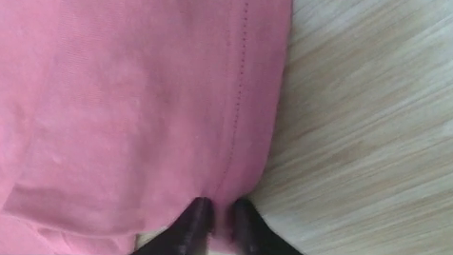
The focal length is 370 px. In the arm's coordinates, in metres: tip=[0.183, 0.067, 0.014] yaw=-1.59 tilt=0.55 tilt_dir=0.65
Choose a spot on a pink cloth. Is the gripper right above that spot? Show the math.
Pink cloth: at (102, 69)
Going straight down, the gripper lands at: (220, 207)
Error right in the image ~ -0.045 m
Error up in the image ~ 0.052 m
Image right, in the arm's axes = (cos(yaw), sin(yaw)) = (cos(-1.59), sin(-1.59)) = (-0.019, -1.000)
Image up, in the arm's axes = (-sin(yaw), cos(yaw)) = (1.000, -0.019)
Move = error right * image right + error up * image up = -0.045 * (-0.019, -1.000) + 0.052 * (1.000, -0.019) = (0.053, 0.044) m
Goal = tip + move = (0.183, 0.067) + (0.053, 0.044) = (0.236, 0.111) m
Distance to move = sqrt(0.053**2 + 0.044**2) = 0.069 m
Lined up (within 0.02 m)? 0.069 >= 0.02, so no
